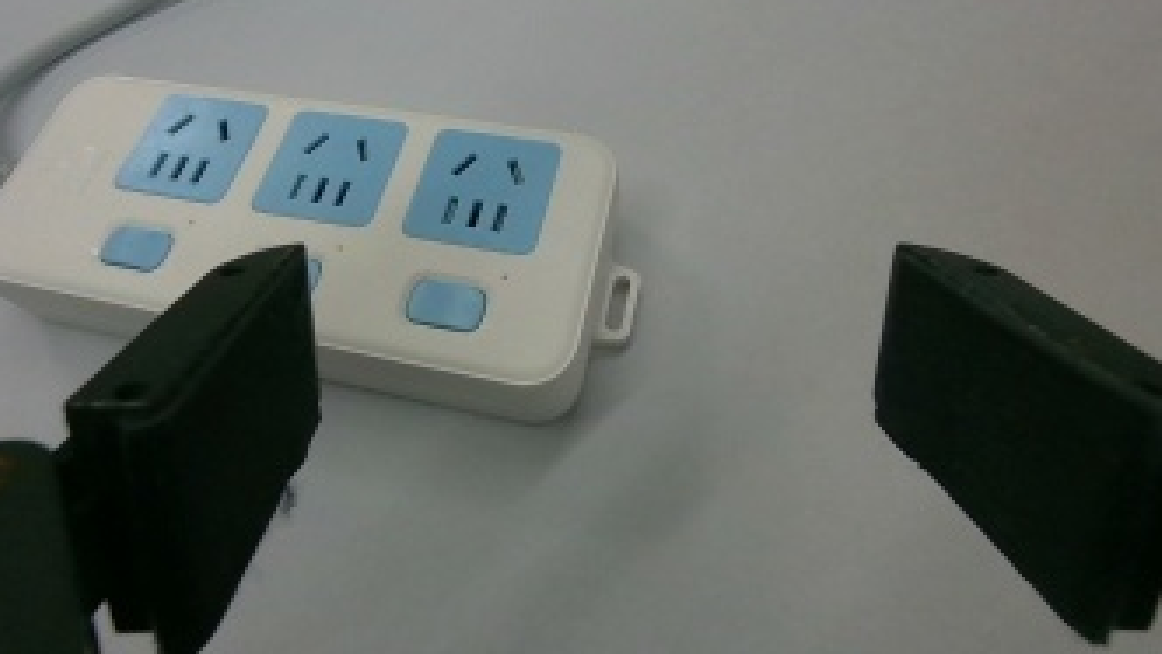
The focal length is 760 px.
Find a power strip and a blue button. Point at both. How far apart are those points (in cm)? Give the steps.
Power strip: at (442, 208), depth ≈ 19.1 cm
Blue button: at (449, 302), depth ≈ 17.8 cm
Offset across the image ≈ 2.3 cm
Depth offset = 19.1 - 17.8 = 1.3 cm
Distance = sqrt(offset across the image^2 + depth offset^2) = sqrt(2.3^2 + 1.3^2) = 2.6 cm
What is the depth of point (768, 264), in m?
0.212
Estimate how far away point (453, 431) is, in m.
0.193
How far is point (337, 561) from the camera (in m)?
0.179
